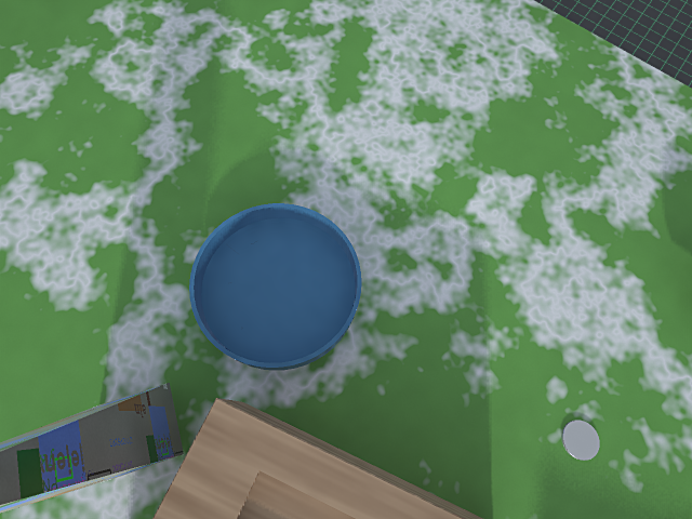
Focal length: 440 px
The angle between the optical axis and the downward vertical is 20 degrees.
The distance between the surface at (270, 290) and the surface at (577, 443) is 20 cm.
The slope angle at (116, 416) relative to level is 90 degrees.
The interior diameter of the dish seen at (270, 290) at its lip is 10 cm.
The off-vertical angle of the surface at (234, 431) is 90 degrees.
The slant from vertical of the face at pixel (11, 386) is 90 degrees.
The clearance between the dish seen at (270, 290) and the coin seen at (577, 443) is 14 cm.
